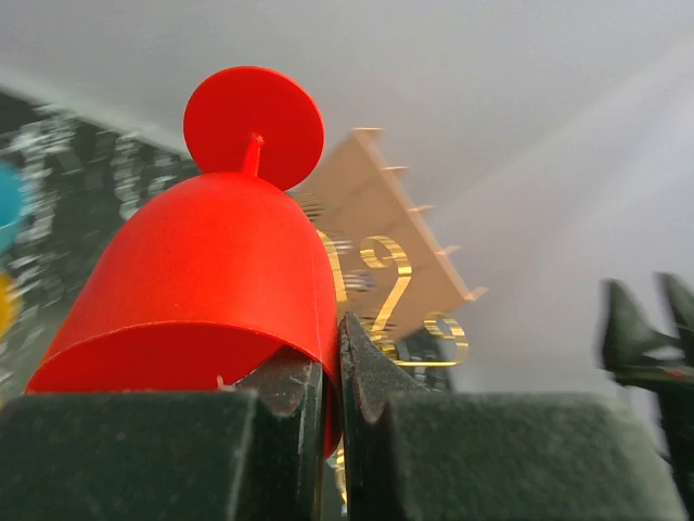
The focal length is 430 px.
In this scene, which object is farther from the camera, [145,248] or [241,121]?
[241,121]

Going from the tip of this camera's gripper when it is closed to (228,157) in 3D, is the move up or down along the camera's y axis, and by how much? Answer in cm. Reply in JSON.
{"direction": "up", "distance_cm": 7.3}

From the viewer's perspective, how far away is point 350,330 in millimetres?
116

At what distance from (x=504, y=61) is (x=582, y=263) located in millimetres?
426

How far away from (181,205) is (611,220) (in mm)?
918

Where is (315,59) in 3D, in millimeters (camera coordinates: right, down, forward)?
(-41, -347, 719)

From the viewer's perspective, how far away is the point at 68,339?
0.312ft

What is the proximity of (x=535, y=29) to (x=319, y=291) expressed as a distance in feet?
2.749

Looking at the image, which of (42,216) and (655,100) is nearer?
(42,216)

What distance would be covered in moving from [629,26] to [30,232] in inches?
41.33

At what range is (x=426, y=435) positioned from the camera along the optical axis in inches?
1.23

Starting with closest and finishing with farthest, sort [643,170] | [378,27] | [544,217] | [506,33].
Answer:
[378,27]
[506,33]
[643,170]
[544,217]

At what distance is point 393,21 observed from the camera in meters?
0.690

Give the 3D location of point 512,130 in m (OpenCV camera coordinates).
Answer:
(0.395, -0.302, 0.963)

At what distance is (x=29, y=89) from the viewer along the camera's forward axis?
63.9cm

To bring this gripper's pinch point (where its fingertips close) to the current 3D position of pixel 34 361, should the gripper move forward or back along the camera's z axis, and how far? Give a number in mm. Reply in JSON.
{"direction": "forward", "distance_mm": 327}

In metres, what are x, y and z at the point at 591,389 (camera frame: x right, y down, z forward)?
(0.477, 0.237, 0.794)

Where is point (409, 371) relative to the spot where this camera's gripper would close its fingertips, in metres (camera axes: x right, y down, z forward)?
(0.149, 0.207, 0.741)

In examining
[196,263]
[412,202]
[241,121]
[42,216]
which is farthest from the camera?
[412,202]

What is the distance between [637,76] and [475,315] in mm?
595

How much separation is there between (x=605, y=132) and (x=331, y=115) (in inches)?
22.57

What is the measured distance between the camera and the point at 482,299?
100.7 centimetres

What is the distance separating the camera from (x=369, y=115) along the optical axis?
0.849 meters

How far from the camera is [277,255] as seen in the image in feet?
0.384

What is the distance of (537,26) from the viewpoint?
747 millimetres

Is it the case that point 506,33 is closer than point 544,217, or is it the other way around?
point 506,33

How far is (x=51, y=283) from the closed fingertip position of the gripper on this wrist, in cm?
52.2
